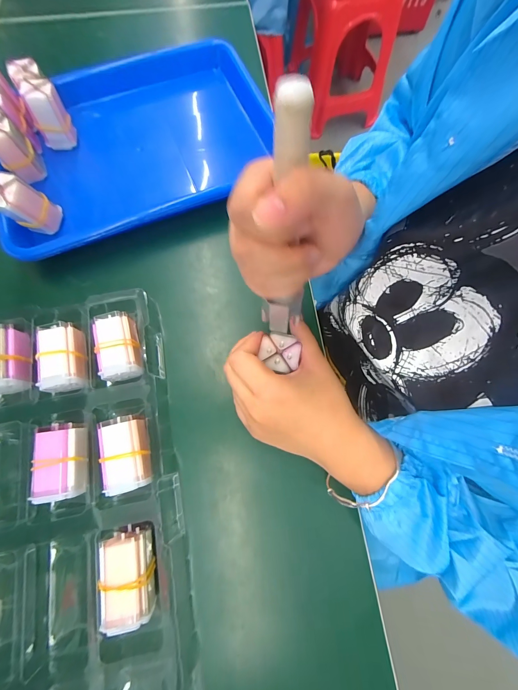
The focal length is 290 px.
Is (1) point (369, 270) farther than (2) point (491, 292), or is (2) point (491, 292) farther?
(1) point (369, 270)

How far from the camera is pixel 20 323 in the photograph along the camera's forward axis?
11.22 inches

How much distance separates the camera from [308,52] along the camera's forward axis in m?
1.30

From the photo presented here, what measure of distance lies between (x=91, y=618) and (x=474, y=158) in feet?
1.31

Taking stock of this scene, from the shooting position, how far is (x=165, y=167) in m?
0.35

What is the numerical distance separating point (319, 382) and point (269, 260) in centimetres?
11.6

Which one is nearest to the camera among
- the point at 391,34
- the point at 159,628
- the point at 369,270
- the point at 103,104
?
the point at 369,270

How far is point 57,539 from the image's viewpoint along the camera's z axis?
0.814ft

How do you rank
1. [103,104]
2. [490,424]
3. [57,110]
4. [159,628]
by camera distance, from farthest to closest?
[103,104] → [57,110] → [159,628] → [490,424]

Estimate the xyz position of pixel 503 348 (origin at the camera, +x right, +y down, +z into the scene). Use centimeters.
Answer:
(12.8, 0.2, 15.2)

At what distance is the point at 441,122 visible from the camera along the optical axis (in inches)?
5.77

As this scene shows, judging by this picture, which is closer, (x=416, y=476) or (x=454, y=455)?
(x=454, y=455)

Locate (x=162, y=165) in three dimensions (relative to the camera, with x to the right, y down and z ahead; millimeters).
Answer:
(-117, -217, 353)

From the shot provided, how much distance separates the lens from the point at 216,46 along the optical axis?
1.274 feet

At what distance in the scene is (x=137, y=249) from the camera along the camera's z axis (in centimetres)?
33.3

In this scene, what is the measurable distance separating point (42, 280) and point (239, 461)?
0.29 m

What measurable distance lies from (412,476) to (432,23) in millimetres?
2485

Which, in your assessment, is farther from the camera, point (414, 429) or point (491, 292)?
point (414, 429)

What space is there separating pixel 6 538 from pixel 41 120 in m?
0.42

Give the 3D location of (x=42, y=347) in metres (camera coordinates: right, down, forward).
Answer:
(-0.196, 0.002, 0.263)

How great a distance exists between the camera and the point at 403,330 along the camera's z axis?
0.688 feet

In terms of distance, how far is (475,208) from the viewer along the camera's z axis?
150 mm

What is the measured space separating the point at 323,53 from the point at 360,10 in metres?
0.15
